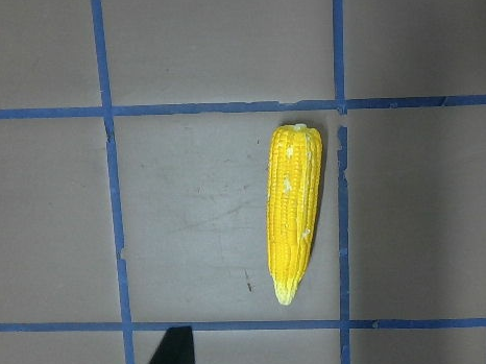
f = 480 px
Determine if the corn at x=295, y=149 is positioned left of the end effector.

yep

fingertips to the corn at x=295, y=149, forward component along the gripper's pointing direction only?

Something like 28.9 centimetres.

